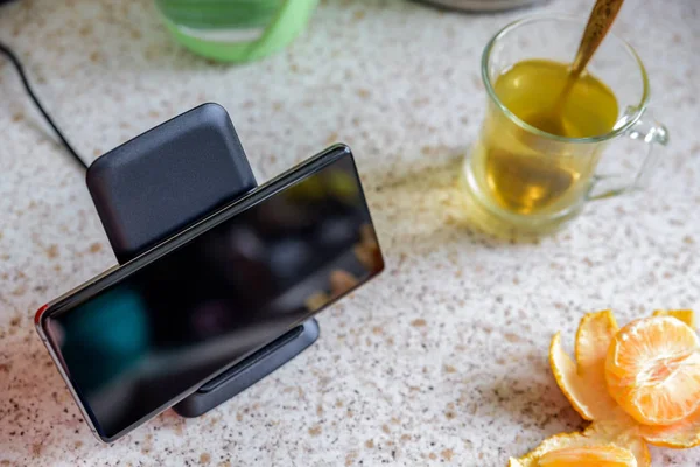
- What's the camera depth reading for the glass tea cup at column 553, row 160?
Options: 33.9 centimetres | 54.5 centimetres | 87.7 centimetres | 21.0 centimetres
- 54.5 centimetres
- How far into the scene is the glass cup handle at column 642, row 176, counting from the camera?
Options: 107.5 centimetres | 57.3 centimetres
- 57.3 centimetres
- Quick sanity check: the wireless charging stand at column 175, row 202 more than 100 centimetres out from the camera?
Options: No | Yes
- No
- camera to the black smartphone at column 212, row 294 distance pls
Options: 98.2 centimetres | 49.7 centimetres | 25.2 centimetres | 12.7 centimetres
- 49.7 centimetres
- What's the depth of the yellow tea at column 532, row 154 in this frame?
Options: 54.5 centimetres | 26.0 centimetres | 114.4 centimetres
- 54.5 centimetres
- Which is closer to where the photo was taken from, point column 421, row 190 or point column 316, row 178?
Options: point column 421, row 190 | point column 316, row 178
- point column 316, row 178
